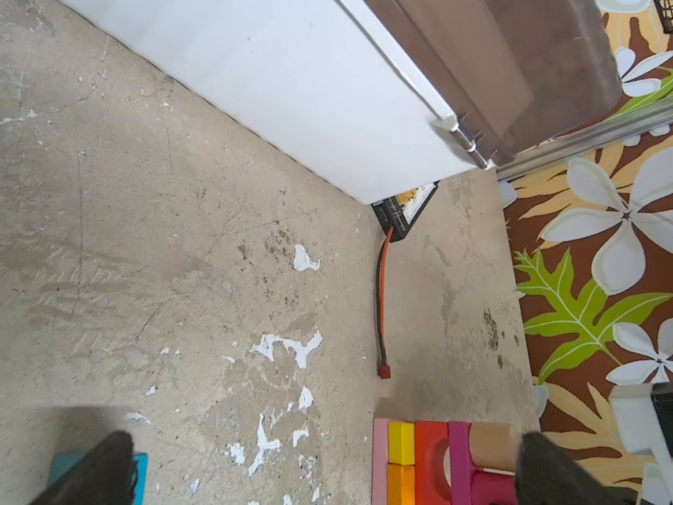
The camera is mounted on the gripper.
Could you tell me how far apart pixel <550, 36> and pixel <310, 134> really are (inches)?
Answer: 6.2
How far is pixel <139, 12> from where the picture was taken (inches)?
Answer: 8.0
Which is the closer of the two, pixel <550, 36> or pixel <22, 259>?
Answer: pixel <22, 259>
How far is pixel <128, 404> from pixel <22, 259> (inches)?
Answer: 3.2
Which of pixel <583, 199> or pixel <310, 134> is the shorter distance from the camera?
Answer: pixel <310, 134>
